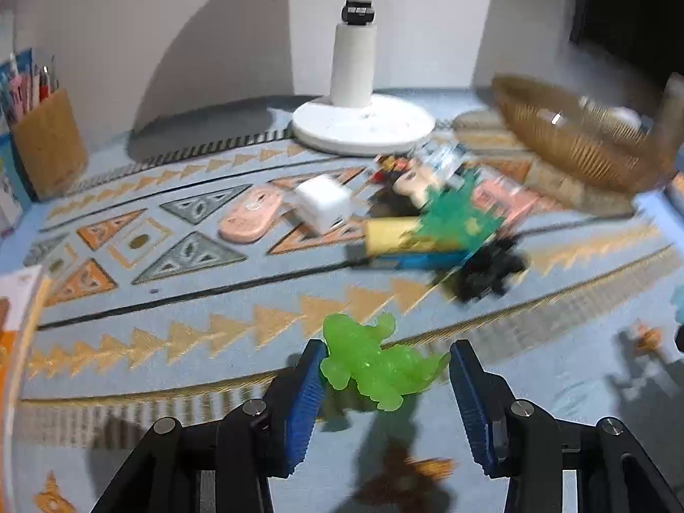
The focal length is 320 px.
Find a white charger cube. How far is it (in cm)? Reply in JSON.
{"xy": [322, 200], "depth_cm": 19.1}
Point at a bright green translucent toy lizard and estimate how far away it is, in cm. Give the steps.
Pixel: (388, 373)
Opposite edges: (323, 323), (419, 391)
Size in the image = √((419 − 323)² + (391 − 323)²) = 118 px
Physical size ≈ 4.4 cm
Distance from the camera = focal length × physical size / size in the image = 320 × 4.4 / 118 = 11.9 cm
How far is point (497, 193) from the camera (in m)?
0.229
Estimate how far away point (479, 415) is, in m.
0.077
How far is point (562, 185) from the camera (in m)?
0.302
